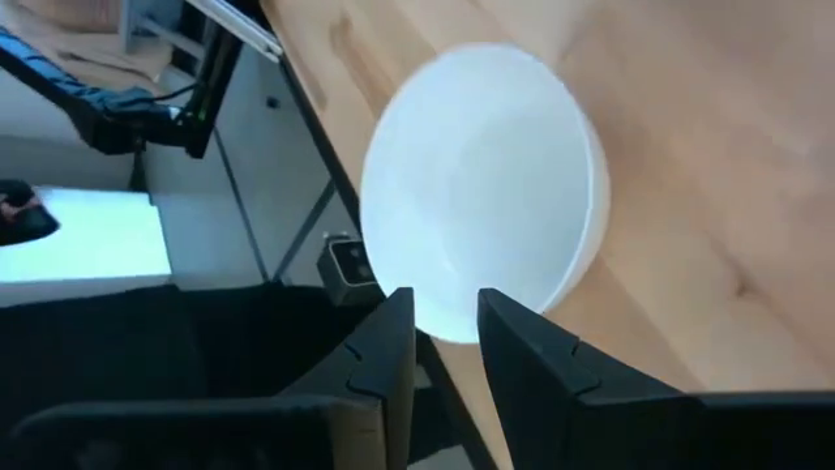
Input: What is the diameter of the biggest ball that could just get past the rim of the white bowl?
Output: 0.15 m
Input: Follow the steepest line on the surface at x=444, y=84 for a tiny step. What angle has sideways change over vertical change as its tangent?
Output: 26°
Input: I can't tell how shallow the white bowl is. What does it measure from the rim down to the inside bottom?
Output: 0.06 m
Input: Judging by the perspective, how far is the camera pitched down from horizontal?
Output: 44°
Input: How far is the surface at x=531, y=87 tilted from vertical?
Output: 21°
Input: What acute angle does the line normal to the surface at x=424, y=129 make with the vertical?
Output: 67°
